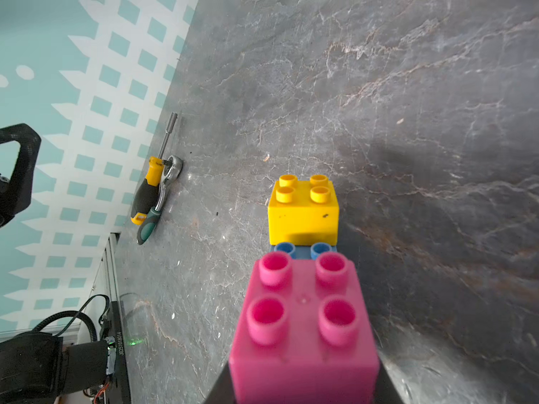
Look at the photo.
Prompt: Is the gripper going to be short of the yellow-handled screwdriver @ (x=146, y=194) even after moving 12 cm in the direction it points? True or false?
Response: true

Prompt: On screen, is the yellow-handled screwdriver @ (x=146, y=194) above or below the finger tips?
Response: above

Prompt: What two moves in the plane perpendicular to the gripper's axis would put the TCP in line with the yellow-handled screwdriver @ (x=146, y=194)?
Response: 24.6 cm to the left and 6.7 cm down

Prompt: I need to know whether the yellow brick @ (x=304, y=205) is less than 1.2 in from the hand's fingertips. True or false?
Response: false

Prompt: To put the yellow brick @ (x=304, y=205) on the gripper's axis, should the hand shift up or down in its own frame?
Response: up

